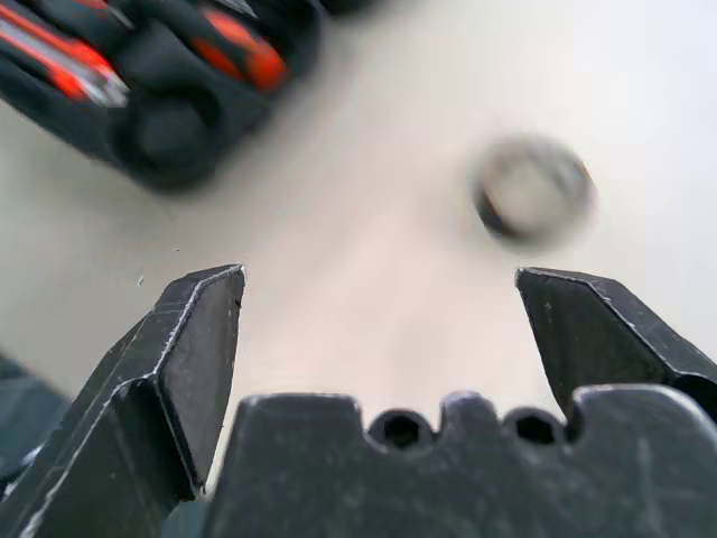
Between the spot at (412, 175) and the spot at (624, 305), which is nearer the lens?
It's the spot at (624, 305).
Distance from the spot at (225, 136) to the tape roll seen at (532, 191)? In cm, please.
15.4cm or so.
Say the depth of the tape roll seen at (532, 191). In cm, please.
Estimated at 22.3cm.
which one is more distant the spot at (119, 94) or the spot at (195, 343)
The more distant is the spot at (119, 94).
what is distance of the spot at (497, 213) to the camera
In cm, please.
The spot at (497, 213) sits about 22.2cm away.
